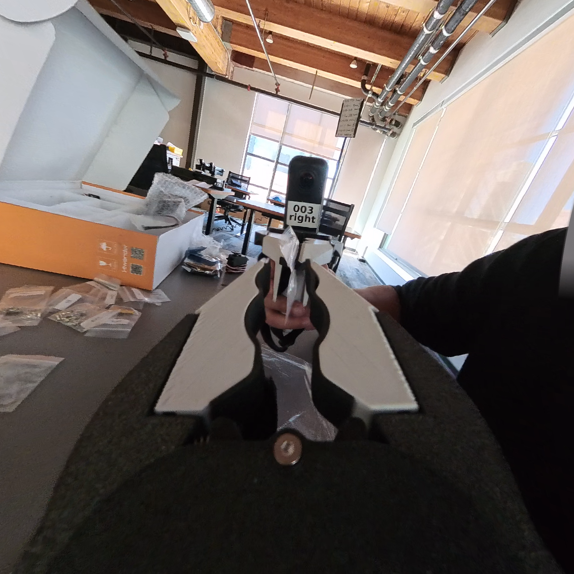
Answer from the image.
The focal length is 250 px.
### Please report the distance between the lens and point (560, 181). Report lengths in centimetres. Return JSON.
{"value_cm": 156.7}

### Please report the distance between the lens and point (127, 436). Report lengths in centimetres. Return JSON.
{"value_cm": 5.8}

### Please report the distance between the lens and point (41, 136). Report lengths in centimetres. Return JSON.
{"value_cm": 42.8}

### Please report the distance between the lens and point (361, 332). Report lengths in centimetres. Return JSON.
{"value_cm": 8.5}

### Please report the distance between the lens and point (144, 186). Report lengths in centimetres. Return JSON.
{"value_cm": 209.2}

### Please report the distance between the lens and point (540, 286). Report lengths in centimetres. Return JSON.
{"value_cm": 25.2}

